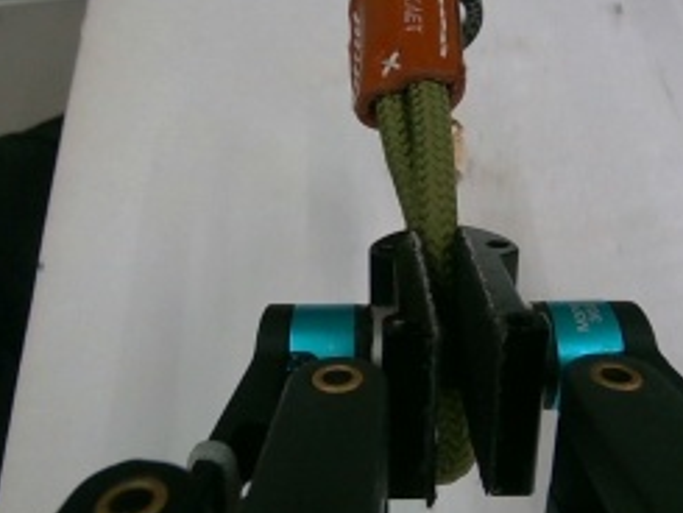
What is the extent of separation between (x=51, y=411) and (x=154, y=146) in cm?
11.6

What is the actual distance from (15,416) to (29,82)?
123.0cm

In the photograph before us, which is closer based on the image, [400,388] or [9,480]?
[400,388]

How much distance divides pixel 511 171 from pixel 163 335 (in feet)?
0.479

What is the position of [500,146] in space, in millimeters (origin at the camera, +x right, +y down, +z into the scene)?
(65, -45, 243)

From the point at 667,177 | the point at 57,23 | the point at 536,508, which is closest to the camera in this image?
the point at 536,508

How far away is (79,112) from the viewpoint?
0.284 meters

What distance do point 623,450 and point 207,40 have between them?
11.29 inches

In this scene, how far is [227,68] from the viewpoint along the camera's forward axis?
28.6 cm

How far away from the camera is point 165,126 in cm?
27.3

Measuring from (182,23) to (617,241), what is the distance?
230 millimetres

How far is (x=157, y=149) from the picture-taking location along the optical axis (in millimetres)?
267

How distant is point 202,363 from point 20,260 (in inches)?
11.19

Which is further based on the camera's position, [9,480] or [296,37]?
[296,37]

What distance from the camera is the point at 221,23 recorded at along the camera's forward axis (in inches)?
11.90

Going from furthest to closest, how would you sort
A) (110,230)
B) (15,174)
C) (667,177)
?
(15,174), (110,230), (667,177)

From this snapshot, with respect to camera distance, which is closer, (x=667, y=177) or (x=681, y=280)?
(x=681, y=280)

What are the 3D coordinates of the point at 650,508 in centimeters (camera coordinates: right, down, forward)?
(2.6, 2.1, 4.9)

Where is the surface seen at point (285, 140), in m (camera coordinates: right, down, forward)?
(-0.023, -0.049, 0.260)

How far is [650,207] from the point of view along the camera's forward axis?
22.0 cm

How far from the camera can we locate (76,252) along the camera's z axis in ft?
0.804

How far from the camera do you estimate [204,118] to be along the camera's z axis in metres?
0.272

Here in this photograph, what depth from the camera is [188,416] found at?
0.205m
